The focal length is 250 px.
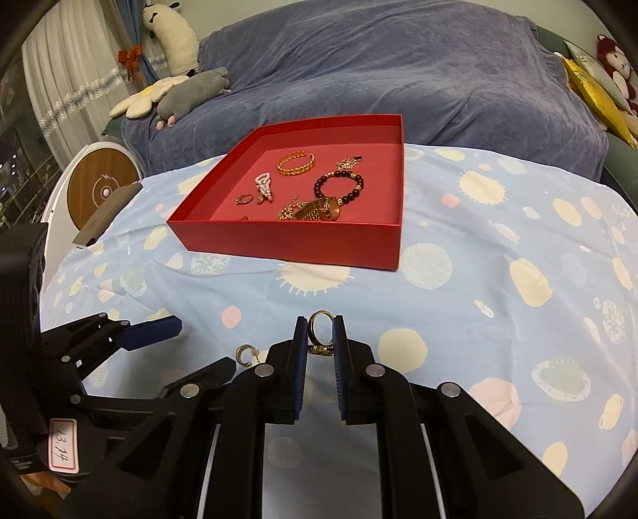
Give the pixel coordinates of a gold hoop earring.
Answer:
(244,353)

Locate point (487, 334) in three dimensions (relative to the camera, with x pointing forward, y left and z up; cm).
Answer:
(14.3, -12.3, -5.5)

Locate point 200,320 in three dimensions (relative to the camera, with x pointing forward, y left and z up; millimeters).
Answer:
(198, 106, -55)

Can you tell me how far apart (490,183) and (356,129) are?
20.7 centimetres

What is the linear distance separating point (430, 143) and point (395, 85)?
0.225 meters

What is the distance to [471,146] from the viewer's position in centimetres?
59.8

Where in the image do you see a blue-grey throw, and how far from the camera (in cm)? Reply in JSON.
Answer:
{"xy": [398, 72], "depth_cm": 70.6}

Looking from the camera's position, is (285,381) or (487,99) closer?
(285,381)

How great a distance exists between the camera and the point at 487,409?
0.109 metres

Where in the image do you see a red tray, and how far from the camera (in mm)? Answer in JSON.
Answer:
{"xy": [287, 243], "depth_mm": 203}

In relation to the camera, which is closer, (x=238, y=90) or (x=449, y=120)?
(x=449, y=120)

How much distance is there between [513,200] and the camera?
0.221 m

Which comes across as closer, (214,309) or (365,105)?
(214,309)

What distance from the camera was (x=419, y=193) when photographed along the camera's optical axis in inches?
9.86

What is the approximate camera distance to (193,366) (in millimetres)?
170

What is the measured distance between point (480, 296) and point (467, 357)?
5.3 centimetres

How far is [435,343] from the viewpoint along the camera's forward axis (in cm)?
15.1

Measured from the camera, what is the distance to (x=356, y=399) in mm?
67

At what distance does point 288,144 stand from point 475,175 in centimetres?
29.3

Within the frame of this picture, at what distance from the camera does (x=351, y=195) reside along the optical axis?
0.259 metres

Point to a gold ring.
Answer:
(319,323)
